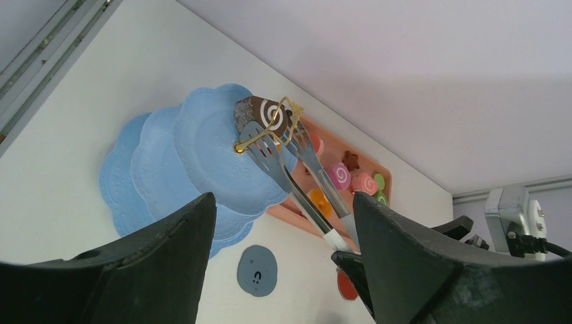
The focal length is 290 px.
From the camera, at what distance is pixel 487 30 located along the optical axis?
493mm

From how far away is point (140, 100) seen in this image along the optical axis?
0.485 meters

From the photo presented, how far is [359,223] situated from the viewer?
0.134 meters

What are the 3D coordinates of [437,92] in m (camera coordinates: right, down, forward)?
(0.332, -0.155, 0.637)

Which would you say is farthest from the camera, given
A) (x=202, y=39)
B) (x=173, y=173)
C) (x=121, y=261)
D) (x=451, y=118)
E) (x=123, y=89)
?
(x=451, y=118)

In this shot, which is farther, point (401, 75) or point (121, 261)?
point (401, 75)

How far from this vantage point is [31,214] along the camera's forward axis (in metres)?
0.369

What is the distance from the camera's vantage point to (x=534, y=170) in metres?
0.815

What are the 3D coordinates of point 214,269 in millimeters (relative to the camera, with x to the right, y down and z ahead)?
(-123, 179, 484)

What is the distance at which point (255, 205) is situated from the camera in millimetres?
318

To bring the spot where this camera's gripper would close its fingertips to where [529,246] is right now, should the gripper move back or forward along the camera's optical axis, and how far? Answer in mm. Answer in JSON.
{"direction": "forward", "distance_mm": 46}

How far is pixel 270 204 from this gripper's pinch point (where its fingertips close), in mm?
184

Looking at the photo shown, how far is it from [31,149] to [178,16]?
0.349m

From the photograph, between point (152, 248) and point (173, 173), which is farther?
point (173, 173)

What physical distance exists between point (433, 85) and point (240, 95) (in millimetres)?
470

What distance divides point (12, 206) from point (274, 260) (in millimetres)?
397

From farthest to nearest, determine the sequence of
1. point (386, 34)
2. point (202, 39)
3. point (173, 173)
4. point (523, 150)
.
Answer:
point (523, 150) → point (202, 39) → point (386, 34) → point (173, 173)

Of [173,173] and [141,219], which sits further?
[141,219]

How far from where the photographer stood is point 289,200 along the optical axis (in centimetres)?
59.0

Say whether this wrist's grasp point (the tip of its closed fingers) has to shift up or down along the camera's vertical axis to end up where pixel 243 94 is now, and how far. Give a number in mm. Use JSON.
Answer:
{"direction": "up", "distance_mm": 100}

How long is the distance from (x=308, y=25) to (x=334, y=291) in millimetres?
548

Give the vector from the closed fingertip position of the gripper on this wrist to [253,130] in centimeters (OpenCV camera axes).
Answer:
(-3.6, -5.4, 17.8)

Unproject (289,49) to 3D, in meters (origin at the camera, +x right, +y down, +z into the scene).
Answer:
(0.005, -0.243, 0.621)

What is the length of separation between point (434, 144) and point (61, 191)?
0.832 metres

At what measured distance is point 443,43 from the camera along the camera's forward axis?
1.744 feet

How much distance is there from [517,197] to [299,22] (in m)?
0.478

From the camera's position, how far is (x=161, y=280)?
8.4cm
